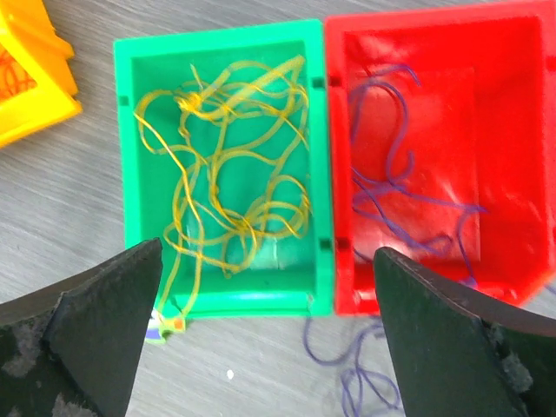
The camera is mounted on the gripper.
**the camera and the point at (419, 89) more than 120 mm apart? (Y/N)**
Y

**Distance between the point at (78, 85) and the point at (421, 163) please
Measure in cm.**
27.5 cm

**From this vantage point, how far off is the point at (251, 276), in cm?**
27.1 cm

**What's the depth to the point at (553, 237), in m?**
0.197 m

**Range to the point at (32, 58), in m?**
0.237 m

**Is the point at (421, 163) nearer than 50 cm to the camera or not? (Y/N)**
Y

